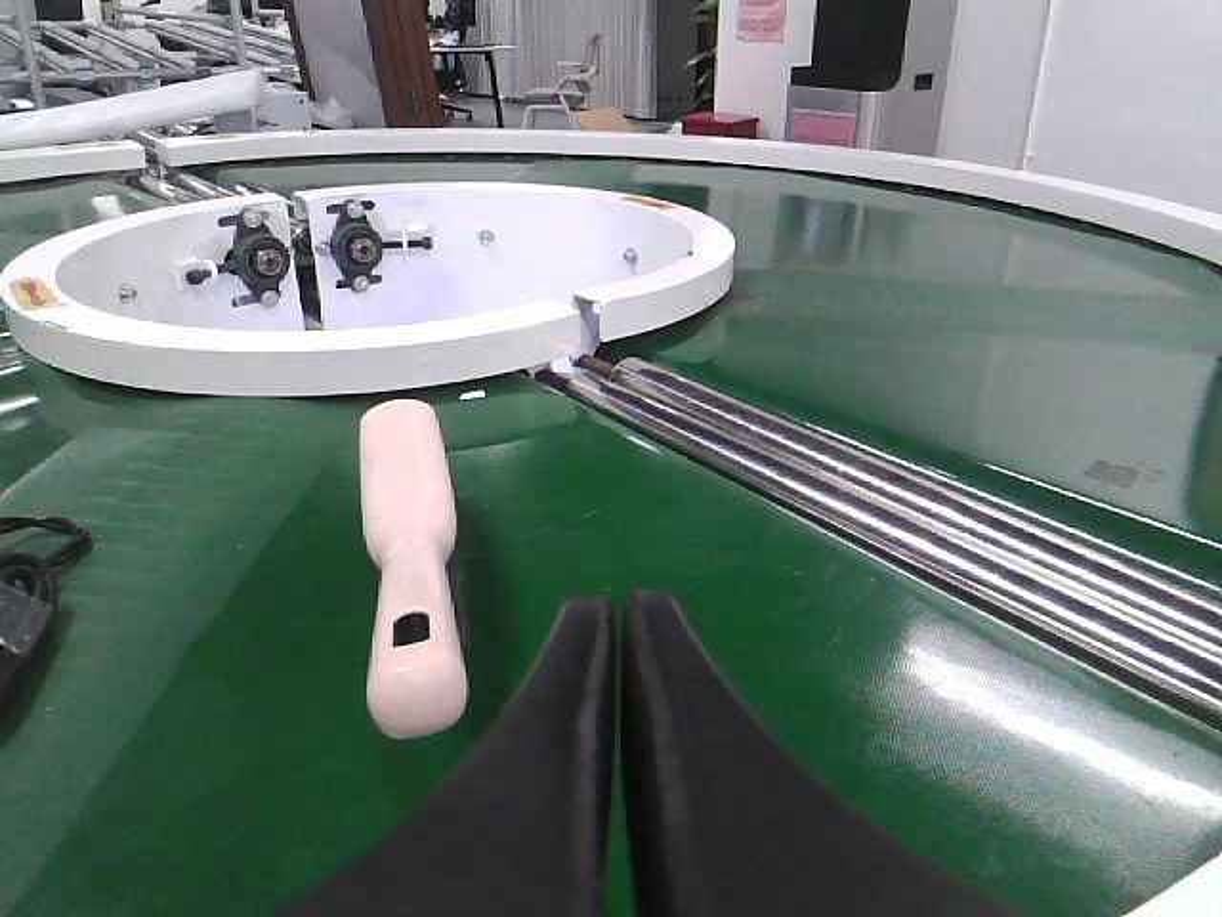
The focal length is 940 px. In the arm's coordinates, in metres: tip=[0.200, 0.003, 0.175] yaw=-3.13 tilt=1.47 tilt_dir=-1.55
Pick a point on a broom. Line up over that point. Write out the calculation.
Broom: at (405, 545)
Where the gripper would land: below the image
Gap right in the image ≈ -0.076 m
Gap up in the image ≈ 0.199 m
Image right, in the arm's axes = (cos(yaw), sin(yaw)) = (cos(-3.13), sin(-3.13)) = (-1.000, -0.012)
Image up, in the arm's axes = (-sin(yaw), cos(yaw)) = (0.012, -1.000)
Move = gap right × image right + gap up × image up = -0.076 × (-1.000, -0.012) + 0.199 × (0.012, -1.000) = (0.078, -0.198) m
Goal = tip + move = (0.200, 0.003) + (0.078, -0.198) = (0.278, -0.195) m
Distance to move = √(0.078² + (-0.198)²) = 0.213 m
Lined up before moving (within 0.02 m)? 0.213 ≥ 0.02, so no
